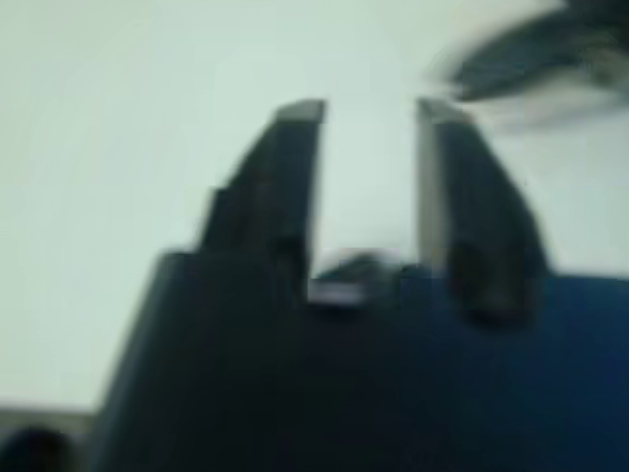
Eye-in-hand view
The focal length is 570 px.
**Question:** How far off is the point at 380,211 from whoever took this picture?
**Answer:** 33.7 centimetres

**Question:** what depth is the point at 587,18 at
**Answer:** 24.7 centimetres

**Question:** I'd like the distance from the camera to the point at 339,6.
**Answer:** 41.2 centimetres

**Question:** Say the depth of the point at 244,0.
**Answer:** 45.5 centimetres

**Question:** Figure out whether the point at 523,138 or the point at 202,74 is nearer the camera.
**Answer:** The point at 523,138

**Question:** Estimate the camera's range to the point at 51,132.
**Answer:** 48.0 centimetres

